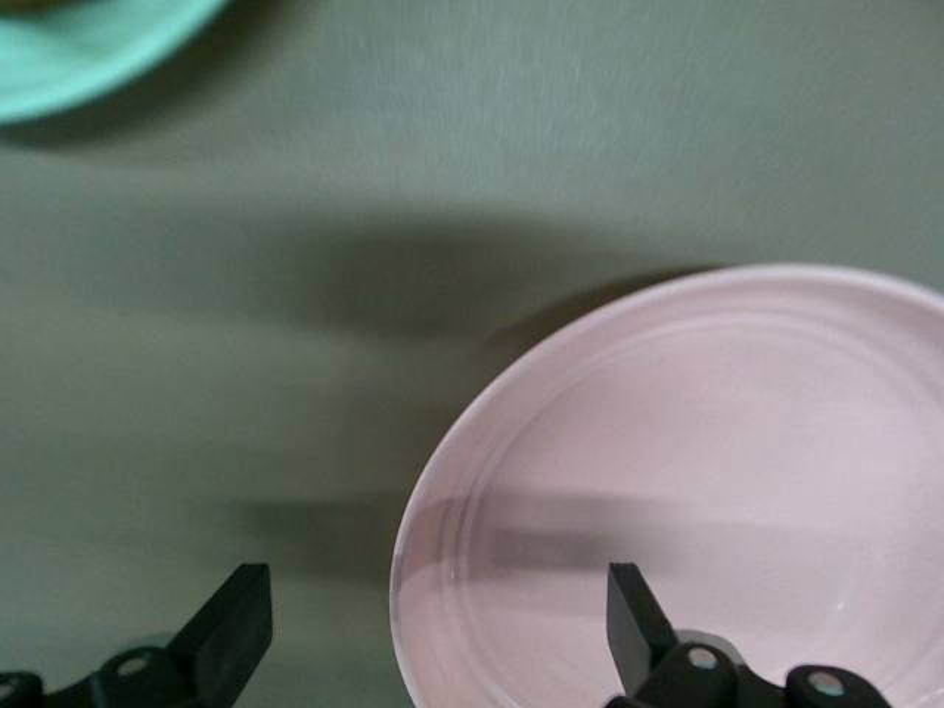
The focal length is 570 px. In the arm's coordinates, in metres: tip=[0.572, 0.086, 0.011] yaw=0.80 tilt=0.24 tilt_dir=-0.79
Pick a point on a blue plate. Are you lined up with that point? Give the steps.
Blue plate: pixel (70, 52)
Spot straight below the gripper: (443, 549)
Offset right in the picture ~ -0.079 m
Offset up in the picture ~ 0.138 m
Picture right, in the arm's axes = (cos(yaw), sin(yaw)) = (cos(0.80), sin(0.80)) = (0.697, 0.717)
Picture up, in the arm's axes = (-sin(yaw), cos(yaw)) = (-0.717, 0.697)
Move = offset right * picture right + offset up * picture up = -0.079 * (0.697, 0.717) + 0.138 * (-0.717, 0.697) = (-0.154, 0.040) m
Goal = tip + move = (0.572, 0.086) + (-0.154, 0.040) = (0.418, 0.126) m
Distance to move = sqrt((-0.154)**2 + 0.040**2) = 0.159 m
Lined up (within 0.02 m)? 0.159 >= 0.02, so no
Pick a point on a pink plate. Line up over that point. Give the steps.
Pink plate: pixel (729, 431)
Spot straight below the gripper: (443, 549)
Offset right in the picture ~ 0.087 m
Offset up in the picture ~ 0.036 m
Picture right, in the arm's axes = (cos(yaw), sin(yaw)) = (cos(0.80), sin(0.80)) = (0.697, 0.717)
Picture up, in the arm's axes = (-sin(yaw), cos(yaw)) = (-0.717, 0.697)
Move = offset right * picture right + offset up * picture up = 0.087 * (0.697, 0.717) + 0.036 * (-0.717, 0.697) = (0.035, 0.087) m
Goal = tip + move = (0.572, 0.086) + (0.035, 0.087) = (0.607, 0.173) m
Distance to move = sqrt(0.035**2 + 0.087**2) = 0.094 m
Lined up already (within 0.02 m)? 0.094 >= 0.02, so no
